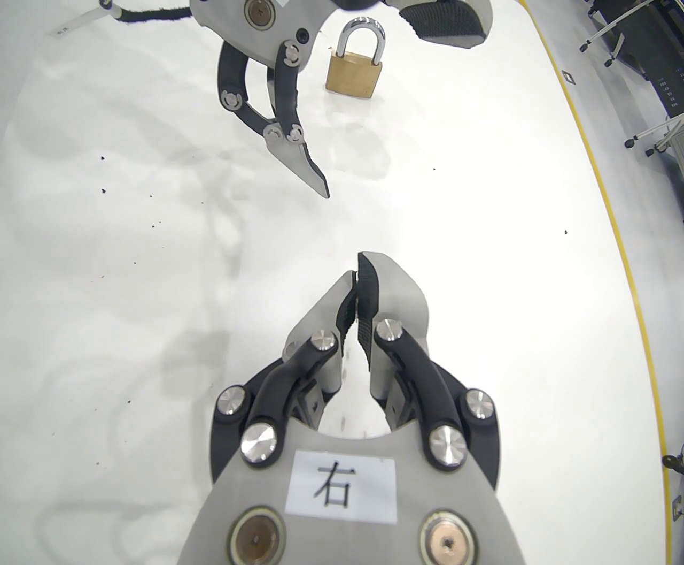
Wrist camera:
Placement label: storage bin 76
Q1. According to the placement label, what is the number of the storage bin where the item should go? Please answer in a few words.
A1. Storage bin 76

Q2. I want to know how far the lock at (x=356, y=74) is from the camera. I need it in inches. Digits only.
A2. 8.8

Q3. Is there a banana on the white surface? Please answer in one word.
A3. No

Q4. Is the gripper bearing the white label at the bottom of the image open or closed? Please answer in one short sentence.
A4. The gripper is closed or very nearly closed, with its fingertips together.

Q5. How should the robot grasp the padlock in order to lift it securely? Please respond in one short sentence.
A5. It should grip the brass-coloured body firmly from opposite sides and lift it steadily.

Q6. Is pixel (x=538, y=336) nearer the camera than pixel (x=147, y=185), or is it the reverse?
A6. pixel (x=147, y=185)

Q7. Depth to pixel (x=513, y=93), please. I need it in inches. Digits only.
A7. 11.8

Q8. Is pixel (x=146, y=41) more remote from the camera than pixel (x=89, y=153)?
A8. yes

